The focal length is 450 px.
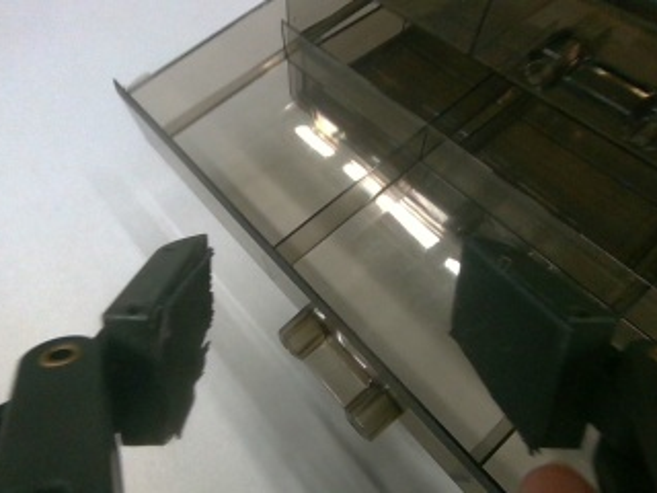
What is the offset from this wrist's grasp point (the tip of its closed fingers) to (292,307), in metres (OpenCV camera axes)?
(-0.012, 0.014, 0.053)

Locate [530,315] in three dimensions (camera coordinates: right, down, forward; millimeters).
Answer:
(33, 11, 76)

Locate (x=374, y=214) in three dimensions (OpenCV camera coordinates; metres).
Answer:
(0.019, -0.013, 0.187)

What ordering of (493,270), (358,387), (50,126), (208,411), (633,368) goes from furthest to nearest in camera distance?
(50,126)
(208,411)
(358,387)
(493,270)
(633,368)

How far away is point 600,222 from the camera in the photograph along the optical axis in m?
0.18

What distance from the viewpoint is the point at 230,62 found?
0.561 ft

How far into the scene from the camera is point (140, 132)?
0.677 ft

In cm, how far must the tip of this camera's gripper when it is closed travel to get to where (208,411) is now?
7.0

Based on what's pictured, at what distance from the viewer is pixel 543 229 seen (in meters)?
0.15

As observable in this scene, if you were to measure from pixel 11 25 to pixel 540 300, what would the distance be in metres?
0.31

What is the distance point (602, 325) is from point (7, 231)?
20.8cm

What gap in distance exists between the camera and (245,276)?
0.17 metres

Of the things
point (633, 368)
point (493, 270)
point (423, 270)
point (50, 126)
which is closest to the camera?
point (633, 368)

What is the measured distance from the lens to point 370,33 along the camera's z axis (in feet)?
0.58

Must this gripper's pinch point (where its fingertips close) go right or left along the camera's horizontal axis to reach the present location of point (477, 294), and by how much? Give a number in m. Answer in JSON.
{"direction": "right", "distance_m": 0.031}

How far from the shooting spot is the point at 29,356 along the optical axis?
0.06m

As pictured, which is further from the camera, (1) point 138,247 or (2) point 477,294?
(1) point 138,247

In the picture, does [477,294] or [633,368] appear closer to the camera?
[633,368]

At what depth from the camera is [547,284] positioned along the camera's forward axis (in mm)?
80

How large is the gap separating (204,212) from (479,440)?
132 mm

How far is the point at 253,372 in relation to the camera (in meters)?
0.15

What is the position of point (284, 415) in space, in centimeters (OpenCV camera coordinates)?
(-1.5, 5.6, 14.7)

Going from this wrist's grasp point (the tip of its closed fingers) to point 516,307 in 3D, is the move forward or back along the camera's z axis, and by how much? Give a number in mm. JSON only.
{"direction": "back", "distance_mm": 33}

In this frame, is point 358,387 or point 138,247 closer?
point 358,387

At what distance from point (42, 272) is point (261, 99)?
0.416 ft

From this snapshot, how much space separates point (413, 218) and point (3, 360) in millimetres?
166
